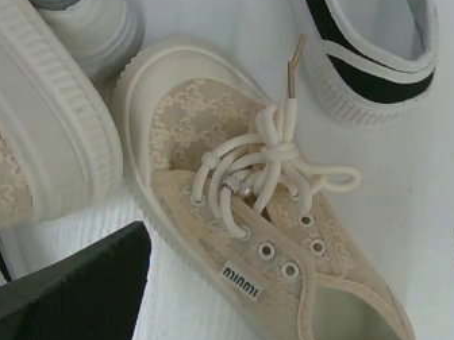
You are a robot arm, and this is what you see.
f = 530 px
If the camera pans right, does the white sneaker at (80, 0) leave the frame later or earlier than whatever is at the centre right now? earlier
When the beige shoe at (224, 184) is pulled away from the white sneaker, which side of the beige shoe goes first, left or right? right
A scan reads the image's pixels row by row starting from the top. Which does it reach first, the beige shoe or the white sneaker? the white sneaker
